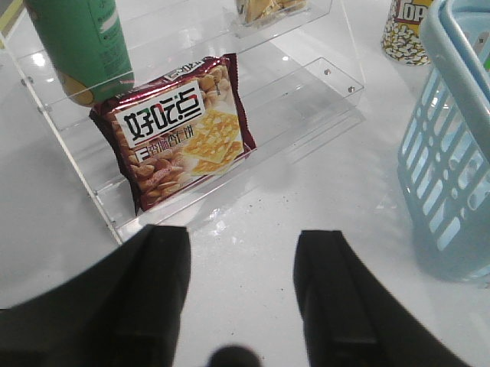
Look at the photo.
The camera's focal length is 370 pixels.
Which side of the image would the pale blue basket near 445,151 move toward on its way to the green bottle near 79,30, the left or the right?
Left.
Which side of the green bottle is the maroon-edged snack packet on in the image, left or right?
Right.
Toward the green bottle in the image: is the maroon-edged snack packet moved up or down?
Up.
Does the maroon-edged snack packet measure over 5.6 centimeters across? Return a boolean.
True
